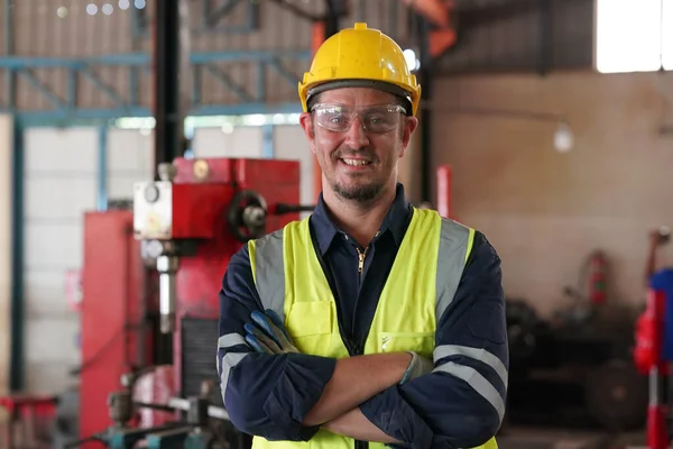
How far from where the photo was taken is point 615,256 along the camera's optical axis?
10.6m

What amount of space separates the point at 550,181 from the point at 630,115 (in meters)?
1.17

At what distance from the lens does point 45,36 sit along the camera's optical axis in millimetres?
12109

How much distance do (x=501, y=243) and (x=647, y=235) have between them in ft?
5.39

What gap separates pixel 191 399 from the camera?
342cm

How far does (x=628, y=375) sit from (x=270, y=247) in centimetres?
720

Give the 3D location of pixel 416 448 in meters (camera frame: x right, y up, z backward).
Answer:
(0.15, -0.42, -1.76)

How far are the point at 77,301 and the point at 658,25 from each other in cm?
690

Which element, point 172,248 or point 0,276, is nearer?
point 172,248

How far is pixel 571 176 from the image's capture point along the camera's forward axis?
10852mm

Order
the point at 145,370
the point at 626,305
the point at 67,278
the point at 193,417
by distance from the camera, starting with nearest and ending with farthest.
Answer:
the point at 193,417, the point at 145,370, the point at 67,278, the point at 626,305

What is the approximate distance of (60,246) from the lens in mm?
11594

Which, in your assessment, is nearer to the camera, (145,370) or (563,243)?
(145,370)

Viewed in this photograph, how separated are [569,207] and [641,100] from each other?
1440 mm

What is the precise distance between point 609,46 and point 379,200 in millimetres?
9498

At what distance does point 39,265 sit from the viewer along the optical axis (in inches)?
456

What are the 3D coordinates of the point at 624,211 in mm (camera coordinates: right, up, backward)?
(3283, 147, -10648)

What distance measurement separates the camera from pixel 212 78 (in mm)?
11641

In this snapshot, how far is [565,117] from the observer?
1088 cm

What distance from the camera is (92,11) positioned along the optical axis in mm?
12055

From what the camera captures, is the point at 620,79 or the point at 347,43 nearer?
the point at 347,43

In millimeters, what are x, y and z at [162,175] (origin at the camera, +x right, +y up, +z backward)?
(-698, 195, -3732)

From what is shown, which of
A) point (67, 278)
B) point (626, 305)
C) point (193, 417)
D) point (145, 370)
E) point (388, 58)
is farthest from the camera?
point (626, 305)
